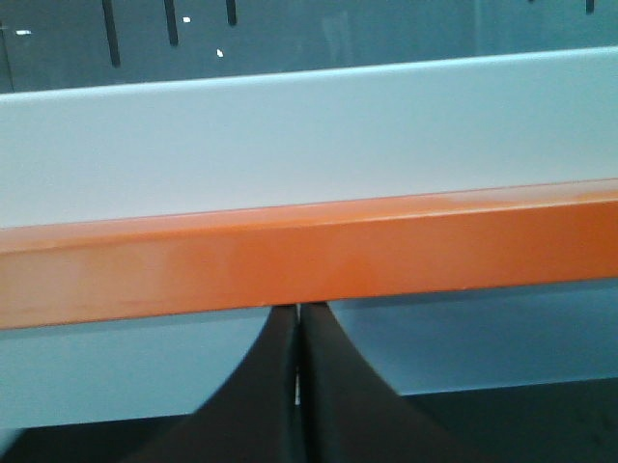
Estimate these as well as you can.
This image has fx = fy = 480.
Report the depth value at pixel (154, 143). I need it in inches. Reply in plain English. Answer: Its depth is about 6.0 inches.
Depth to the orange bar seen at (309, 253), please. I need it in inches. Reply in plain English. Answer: It's about 4.1 inches away.
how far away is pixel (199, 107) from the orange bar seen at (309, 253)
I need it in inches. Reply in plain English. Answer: They're about 2.5 inches apart.
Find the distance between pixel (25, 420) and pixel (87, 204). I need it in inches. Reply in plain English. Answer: Best guess: 3.1 inches.
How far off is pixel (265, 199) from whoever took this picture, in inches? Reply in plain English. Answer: About 6.1 inches from the camera.
